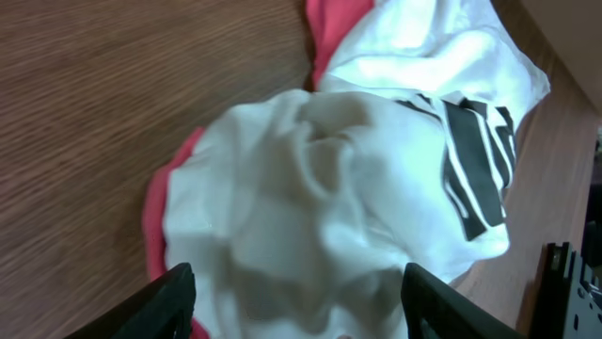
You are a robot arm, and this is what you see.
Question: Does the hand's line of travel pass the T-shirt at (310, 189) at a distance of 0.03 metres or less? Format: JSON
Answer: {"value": true}

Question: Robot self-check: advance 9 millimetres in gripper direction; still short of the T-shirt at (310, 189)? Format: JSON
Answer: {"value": true}

